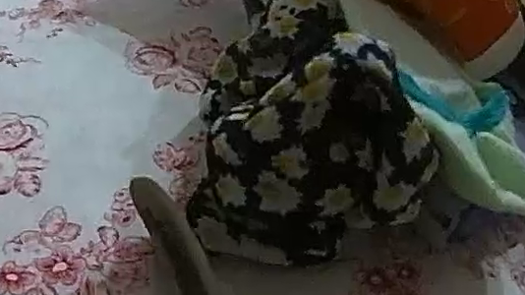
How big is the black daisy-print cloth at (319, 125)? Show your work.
Actual size ≈ 6.6 cm
Edge pixels: (301, 263), (337, 1)
Size in the image = √((337 − 301)² + (263 − 1)²) = 264 px
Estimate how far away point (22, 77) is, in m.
0.19
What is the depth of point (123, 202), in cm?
16.2
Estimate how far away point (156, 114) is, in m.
0.18
